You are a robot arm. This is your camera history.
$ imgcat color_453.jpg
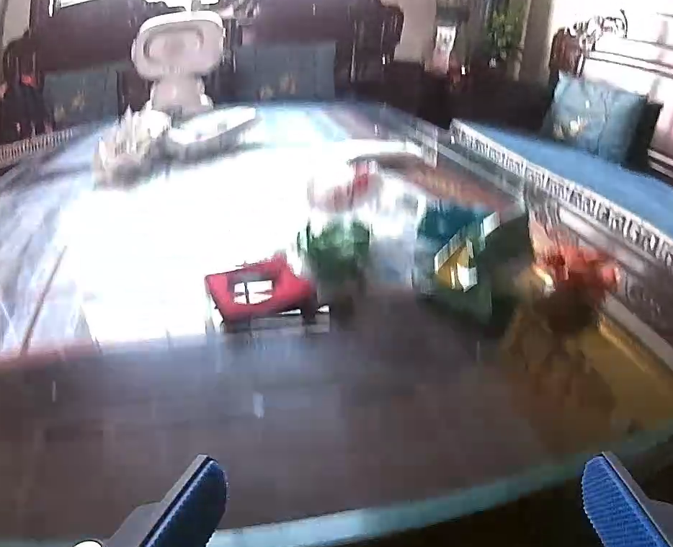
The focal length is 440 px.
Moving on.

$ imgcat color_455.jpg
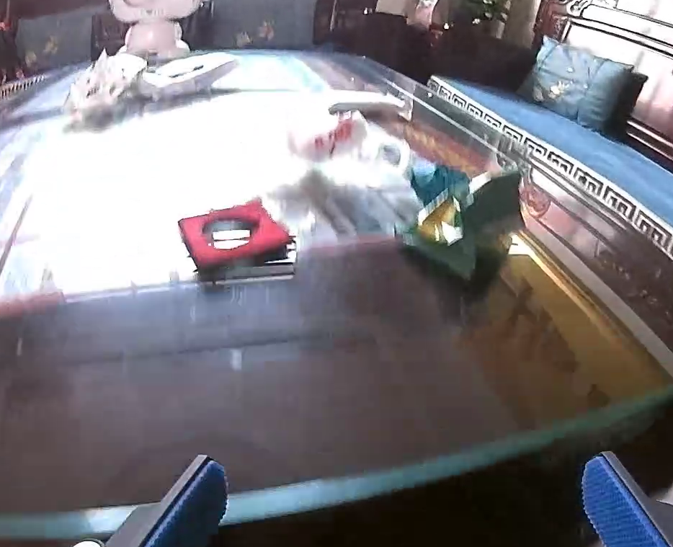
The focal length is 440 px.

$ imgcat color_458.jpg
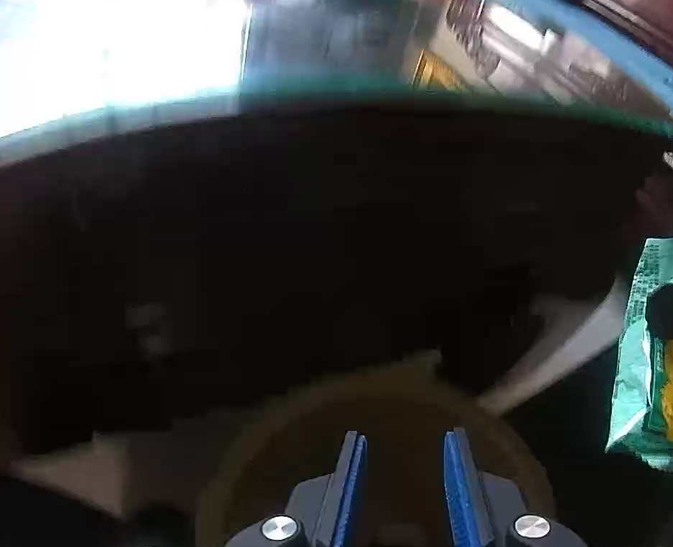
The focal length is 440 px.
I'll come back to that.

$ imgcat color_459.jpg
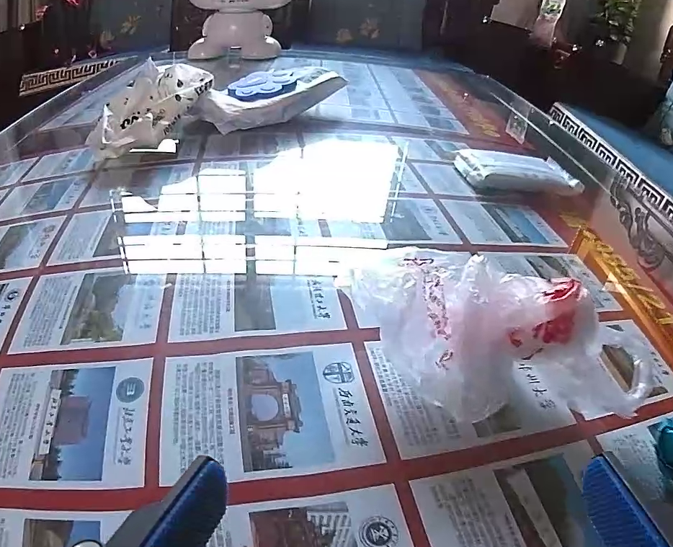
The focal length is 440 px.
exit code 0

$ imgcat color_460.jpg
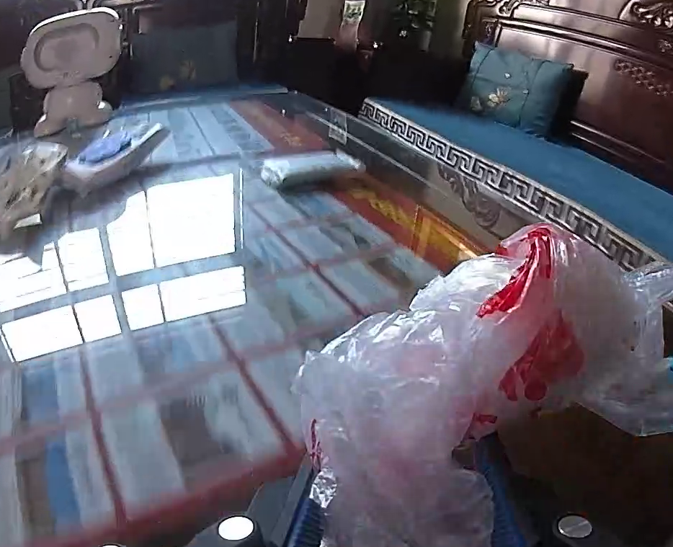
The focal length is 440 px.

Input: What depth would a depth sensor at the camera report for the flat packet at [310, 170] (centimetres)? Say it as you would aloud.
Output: fifty-six centimetres
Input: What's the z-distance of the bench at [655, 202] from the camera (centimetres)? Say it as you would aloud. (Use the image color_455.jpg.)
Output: eighty-two centimetres
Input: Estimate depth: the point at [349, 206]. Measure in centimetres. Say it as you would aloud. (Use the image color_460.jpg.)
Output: fifty-two centimetres
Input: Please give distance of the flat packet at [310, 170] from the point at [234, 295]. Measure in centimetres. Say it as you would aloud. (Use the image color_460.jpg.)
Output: twenty-seven centimetres
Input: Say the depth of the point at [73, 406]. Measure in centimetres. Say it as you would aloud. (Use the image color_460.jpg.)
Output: twenty-four centimetres
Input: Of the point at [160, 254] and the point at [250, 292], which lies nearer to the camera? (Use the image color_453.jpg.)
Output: the point at [250, 292]
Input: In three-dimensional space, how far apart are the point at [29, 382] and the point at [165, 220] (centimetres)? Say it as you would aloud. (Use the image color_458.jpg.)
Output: fifteen centimetres
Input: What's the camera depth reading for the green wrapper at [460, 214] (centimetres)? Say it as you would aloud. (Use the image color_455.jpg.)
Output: twenty-eight centimetres
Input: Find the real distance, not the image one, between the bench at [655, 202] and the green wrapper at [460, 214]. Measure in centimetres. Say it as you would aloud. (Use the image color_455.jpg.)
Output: eighty-five centimetres
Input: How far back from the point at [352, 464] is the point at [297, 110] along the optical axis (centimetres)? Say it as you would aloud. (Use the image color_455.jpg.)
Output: forty-four centimetres
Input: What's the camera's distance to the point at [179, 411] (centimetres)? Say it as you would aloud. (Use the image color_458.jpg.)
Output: thirty-one centimetres
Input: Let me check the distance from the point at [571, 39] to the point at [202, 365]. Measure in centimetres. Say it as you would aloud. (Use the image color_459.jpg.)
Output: two hundred four centimetres
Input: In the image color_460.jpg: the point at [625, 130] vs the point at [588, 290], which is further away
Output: the point at [625, 130]
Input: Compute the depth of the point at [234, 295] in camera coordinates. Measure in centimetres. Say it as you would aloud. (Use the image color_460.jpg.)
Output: thirty-five centimetres
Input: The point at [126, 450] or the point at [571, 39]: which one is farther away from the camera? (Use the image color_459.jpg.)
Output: the point at [571, 39]
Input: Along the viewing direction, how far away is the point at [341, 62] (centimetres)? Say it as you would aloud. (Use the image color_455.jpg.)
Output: one hundred eleven centimetres
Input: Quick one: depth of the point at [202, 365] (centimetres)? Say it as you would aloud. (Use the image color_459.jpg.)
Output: twenty-one centimetres
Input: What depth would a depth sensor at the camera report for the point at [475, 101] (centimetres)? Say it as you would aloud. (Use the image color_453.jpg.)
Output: one hundred seventy-one centimetres
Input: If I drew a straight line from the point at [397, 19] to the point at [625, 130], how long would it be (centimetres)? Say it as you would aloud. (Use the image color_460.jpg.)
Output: one hundred twenty-four centimetres
